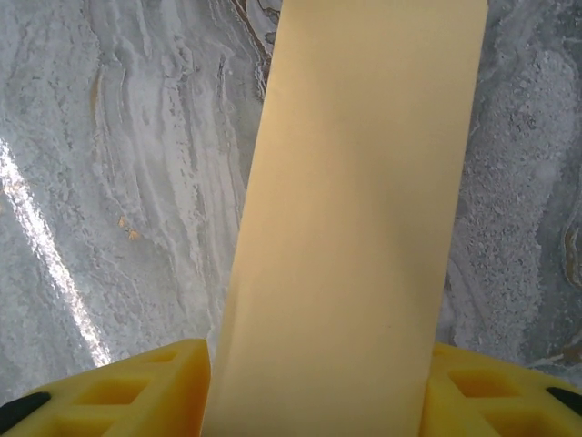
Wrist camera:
Looking through the camera, the box seen at [364, 209] is about 7.1 centimeters away.
From the camera's viewpoint, the farther of the spot at [154, 206] and the spot at [444, 53] is the spot at [154, 206].
Comparing how far the spot at [153, 273] and the spot at [411, 143] are from the camera, the nearer is the spot at [411, 143].
From where the picture was taken, the spot at [308, 307] is about 6.9 centimeters away.
